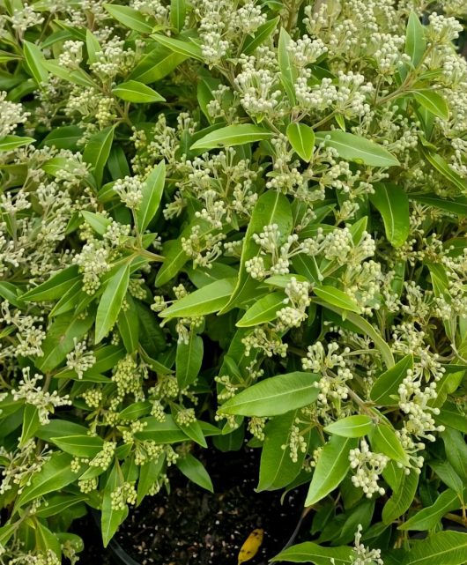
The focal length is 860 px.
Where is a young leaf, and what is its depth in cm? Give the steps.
Position in the image: (274, 396)
Endpoints: (220, 410), (317, 379)
Apparent span = √((317 - 220)² + (410 - 379)²) = 102 px
True span ≈ 7.7 cm
Distance from the camera = focal length · true span / apparent span = 860 · 7.7 / 102 = 64.9 cm
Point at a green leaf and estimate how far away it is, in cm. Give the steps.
Position in the image: (250, 249)
Endpoints: (224, 313), (279, 192)
Apparent span = √((279 - 224)² + (313 - 192)²) = 133 px
True span ≈ 10.5 cm
Distance from the camera = focal length · true span / apparent span = 860 · 10.5 / 133 = 67.9 cm
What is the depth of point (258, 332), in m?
0.695
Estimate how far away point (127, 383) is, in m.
0.783
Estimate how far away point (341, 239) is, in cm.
65.0
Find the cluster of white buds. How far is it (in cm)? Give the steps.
Position in the image: (367, 469)
Endpoints: (361, 440), (371, 496)
Apparent span = √((371 - 361)² + (496 - 440)²) = 57 px
True span ≈ 4.2 cm
Distance from the camera = focal length · true span / apparent span = 860 · 4.2 / 57 = 63.4 cm
